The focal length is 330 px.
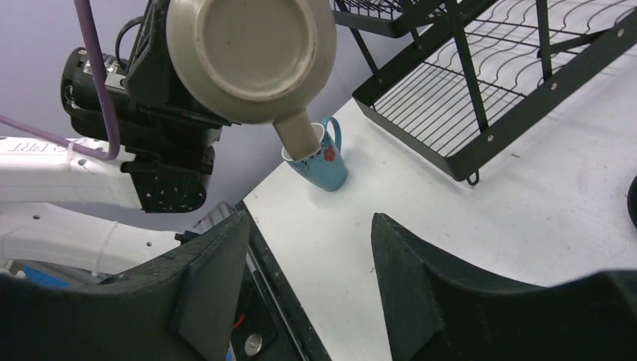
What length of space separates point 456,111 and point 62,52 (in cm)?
63.7

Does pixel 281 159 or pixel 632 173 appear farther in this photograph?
pixel 281 159

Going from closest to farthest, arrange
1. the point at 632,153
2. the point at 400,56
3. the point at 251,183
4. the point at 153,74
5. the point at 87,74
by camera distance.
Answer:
the point at 153,74 → the point at 87,74 → the point at 632,153 → the point at 400,56 → the point at 251,183

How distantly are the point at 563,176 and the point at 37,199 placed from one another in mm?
560

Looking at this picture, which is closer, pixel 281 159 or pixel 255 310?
pixel 255 310

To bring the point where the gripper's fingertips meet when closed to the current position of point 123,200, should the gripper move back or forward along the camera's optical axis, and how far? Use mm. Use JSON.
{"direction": "forward", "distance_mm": 165}

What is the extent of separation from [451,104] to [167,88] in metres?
0.471

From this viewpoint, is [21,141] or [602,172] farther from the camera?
[602,172]

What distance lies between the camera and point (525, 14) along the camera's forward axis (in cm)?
56.5

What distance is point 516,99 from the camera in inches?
18.16

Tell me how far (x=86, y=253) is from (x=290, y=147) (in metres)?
0.369

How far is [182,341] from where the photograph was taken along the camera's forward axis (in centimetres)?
7.7

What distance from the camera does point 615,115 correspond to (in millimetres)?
382

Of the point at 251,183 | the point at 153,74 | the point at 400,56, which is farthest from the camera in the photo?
the point at 251,183

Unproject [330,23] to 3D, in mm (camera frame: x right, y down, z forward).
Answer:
(5, -56, 117)

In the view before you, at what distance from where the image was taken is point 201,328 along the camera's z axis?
0.090 m

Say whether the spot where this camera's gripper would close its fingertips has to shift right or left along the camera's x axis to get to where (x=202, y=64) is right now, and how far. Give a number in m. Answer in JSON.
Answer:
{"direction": "left", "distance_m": 0.034}

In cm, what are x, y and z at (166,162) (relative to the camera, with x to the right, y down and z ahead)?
(-13.5, -1.5, 29.4)

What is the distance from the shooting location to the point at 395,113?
601mm

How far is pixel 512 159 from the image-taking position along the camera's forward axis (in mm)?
420

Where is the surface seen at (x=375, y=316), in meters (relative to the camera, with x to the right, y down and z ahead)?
(0.072, 0.164, 0.392)

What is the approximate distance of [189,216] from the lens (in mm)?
744

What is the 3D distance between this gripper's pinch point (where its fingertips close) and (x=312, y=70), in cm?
6.6

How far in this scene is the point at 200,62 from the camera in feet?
0.347

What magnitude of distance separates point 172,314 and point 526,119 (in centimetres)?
44.5

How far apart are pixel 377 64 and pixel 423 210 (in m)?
0.456

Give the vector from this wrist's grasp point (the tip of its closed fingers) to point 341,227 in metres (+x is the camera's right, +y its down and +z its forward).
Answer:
(0.043, 0.056, 0.362)
